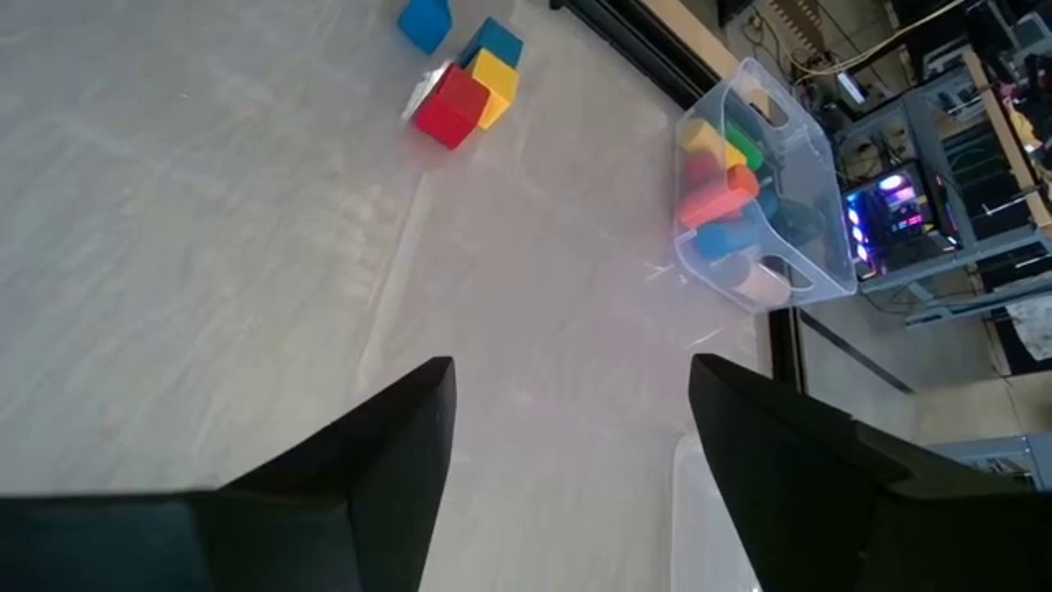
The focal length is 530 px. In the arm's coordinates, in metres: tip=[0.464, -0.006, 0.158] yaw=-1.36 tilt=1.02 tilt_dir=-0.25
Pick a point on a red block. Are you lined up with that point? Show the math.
Red block: at (447, 117)
Spot straight below the gripper: (328, 487)
Offset right in the image ≈ 0.023 m
Offset up in the image ≈ 0.204 m
Image right, in the arm's axes = (cos(yaw), sin(yaw)) = (cos(-1.36), sin(-1.36)) = (0.209, -0.978)
Image up, in the arm's axes = (-sin(yaw), cos(yaw)) = (0.978, 0.209)
Move = offset right × image right + offset up × image up = 0.023 × (0.209, -0.978) + 0.204 × (0.978, 0.209) = (0.204, 0.020) m
Goal = tip + move = (0.464, -0.006) + (0.204, 0.020) = (0.668, 0.014) m
Distance to move = √(0.204² + 0.020²) = 0.205 m
Lined up (within 0.02 m)? 0.205 ≥ 0.02, so no
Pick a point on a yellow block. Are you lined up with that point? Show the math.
Yellow block: at (498, 76)
Spot straight below the gripper: (328, 487)
Offset right in the image ≈ 0.048 m
Offset up in the image ≈ 0.241 m
Image right, in the arm's axes = (cos(yaw), sin(yaw)) = (cos(-1.36), sin(-1.36)) = (0.209, -0.978)
Image up, in the arm's axes = (-sin(yaw), cos(yaw)) = (0.978, 0.209)
Move = offset right × image right + offset up × image up = 0.048 × (0.209, -0.978) + 0.241 × (0.978, 0.209) = (0.246, 0.003) m
Goal = tip + move = (0.464, -0.006) + (0.246, 0.003) = (0.710, -0.003) m
Distance to move = √(0.246² + 0.003²) = 0.246 m
Lined up (within 0.02 m)? 0.246 ≥ 0.02, so no
